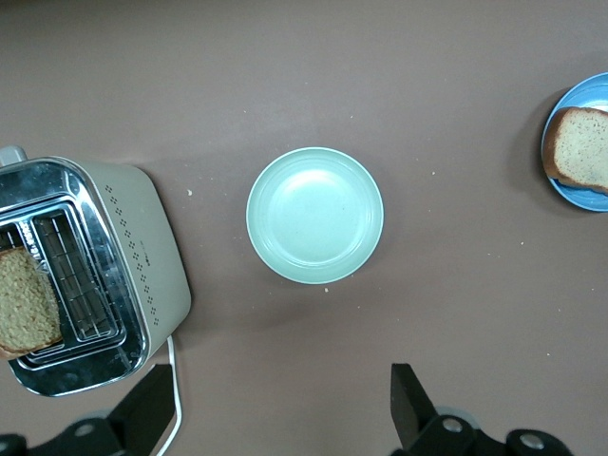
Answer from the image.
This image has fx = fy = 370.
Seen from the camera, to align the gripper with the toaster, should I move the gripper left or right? Left
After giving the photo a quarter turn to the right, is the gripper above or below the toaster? Below
